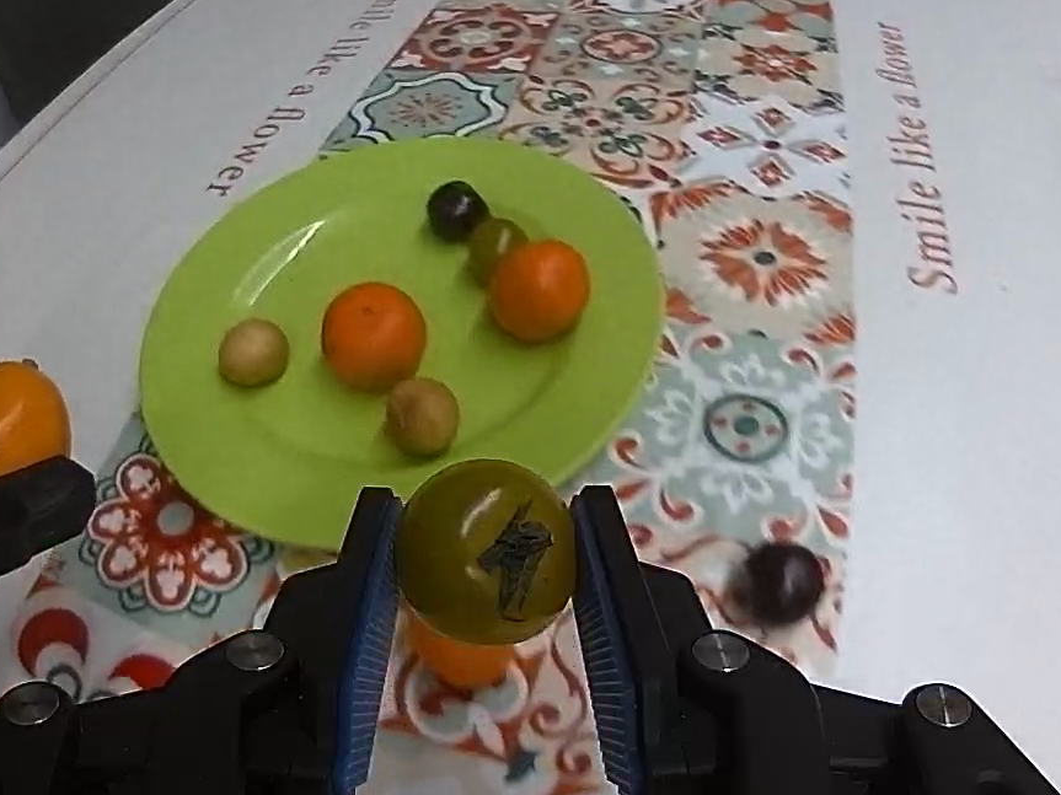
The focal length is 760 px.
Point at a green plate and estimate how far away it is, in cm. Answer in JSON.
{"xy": [279, 458], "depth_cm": 27.2}
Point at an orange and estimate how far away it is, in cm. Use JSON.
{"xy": [375, 331], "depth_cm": 27.8}
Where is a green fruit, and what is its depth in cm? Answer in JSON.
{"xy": [485, 547], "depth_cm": 10.7}
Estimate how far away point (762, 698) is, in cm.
6.9
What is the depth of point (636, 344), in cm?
27.7
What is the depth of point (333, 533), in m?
0.24
